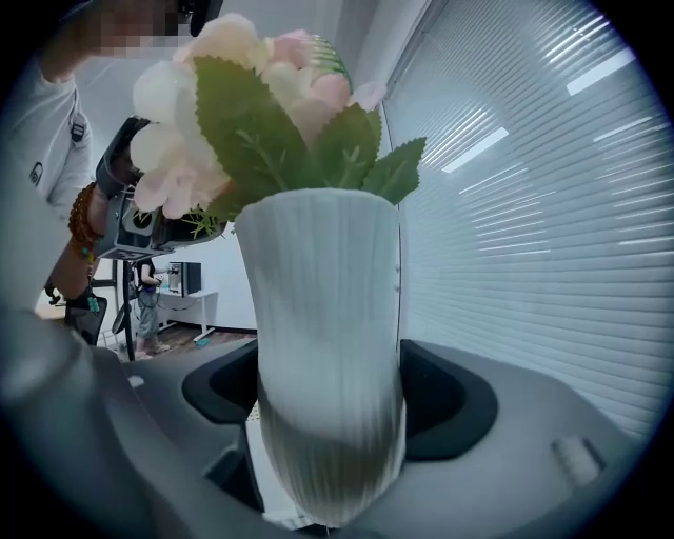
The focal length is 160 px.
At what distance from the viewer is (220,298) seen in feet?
8.646

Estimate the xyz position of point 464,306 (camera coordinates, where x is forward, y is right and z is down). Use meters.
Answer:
(0.424, 0.418, 0.132)

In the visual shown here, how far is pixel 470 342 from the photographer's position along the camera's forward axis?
384mm

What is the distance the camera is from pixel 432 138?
502mm

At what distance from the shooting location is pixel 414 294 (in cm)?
68.7

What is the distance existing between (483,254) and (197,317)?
3.932 meters

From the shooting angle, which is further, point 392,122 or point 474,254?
point 392,122

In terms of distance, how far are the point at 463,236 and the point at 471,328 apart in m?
0.299

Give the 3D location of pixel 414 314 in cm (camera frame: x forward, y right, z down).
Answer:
(67.9, 36.4, 22.3)

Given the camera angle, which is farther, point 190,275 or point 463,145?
point 190,275

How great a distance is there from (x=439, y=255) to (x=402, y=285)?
10.78 inches

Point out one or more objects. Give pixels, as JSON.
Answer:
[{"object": "white ribbed vase", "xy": [328, 348]}]

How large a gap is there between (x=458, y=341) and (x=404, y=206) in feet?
2.135

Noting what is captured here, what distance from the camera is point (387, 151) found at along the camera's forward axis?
2.809 ft

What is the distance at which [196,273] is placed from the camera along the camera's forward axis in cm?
232.6

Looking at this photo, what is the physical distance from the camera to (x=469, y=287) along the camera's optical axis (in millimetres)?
413

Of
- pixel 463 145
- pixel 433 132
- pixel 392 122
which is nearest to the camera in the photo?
pixel 463 145

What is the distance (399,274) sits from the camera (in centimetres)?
78.5
